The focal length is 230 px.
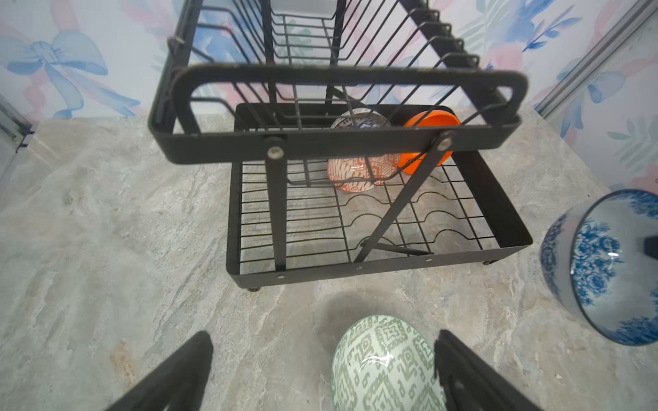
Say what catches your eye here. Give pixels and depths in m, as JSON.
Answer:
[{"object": "patterned green bowl", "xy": [384, 362], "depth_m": 0.282}]

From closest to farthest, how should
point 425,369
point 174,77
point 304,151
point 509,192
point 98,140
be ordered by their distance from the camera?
point 174,77 < point 304,151 < point 425,369 < point 98,140 < point 509,192

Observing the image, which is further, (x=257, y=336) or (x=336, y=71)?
(x=257, y=336)

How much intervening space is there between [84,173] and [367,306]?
473 millimetres

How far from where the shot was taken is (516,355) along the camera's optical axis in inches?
12.09

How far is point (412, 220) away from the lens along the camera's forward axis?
392 millimetres

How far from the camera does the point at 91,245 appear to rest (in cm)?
31.0

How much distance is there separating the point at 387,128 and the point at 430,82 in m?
0.026

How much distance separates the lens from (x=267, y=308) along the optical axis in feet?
0.984

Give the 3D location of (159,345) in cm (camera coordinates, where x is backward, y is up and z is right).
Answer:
(-26.6, -14.8, -19.1)

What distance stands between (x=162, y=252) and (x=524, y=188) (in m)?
0.645

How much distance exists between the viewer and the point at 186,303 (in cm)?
29.0

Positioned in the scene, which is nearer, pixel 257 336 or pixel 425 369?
pixel 425 369

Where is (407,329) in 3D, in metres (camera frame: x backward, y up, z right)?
(-0.259, -0.127, 0.094)

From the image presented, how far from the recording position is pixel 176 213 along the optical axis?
0.346 m

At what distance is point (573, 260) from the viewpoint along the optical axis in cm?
18.6

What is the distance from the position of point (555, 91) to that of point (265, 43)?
75.2 cm

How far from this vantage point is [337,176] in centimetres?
38.5
